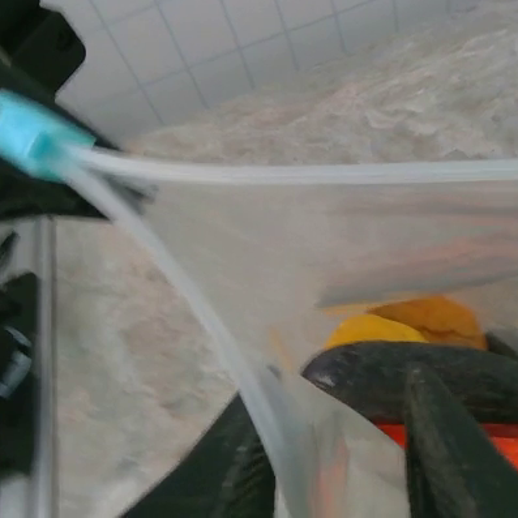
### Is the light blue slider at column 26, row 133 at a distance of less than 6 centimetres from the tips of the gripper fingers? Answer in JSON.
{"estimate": false}

